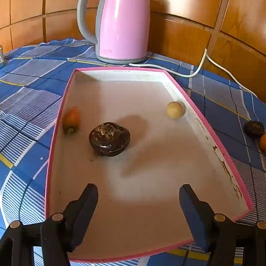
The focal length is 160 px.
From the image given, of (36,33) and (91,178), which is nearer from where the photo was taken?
(91,178)

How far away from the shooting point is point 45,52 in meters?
0.46

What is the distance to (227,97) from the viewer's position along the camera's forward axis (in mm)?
351

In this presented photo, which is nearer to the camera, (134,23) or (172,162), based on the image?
(172,162)

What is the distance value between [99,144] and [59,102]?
13.9 centimetres

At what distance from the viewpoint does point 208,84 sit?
14.90 inches

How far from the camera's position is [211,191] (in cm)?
15.0

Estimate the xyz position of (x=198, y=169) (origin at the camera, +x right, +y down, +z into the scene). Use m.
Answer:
(0.078, 0.043, 0.169)

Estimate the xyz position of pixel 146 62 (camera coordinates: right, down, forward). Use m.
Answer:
(0.036, -0.197, 0.404)

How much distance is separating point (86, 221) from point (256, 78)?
0.62 m

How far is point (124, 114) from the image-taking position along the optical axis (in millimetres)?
226

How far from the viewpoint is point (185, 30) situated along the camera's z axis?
416 millimetres

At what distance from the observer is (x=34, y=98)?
0.801 ft

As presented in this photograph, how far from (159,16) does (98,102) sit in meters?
0.41

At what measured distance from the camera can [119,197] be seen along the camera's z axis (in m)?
0.14

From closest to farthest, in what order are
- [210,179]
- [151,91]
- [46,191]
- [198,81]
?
[46,191], [210,179], [151,91], [198,81]

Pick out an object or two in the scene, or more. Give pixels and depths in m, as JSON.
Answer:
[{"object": "dark brown round fruit", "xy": [109, 139], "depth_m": 0.157}, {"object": "pale round fruit", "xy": [174, 109], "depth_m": 0.222}, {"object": "pink-rimmed white tray", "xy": [164, 154], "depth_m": 0.180}, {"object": "small orange fruit", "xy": [72, 120], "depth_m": 0.179}, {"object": "pink kettle", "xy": [122, 19], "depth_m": 0.298}]

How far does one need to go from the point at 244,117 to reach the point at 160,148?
264mm
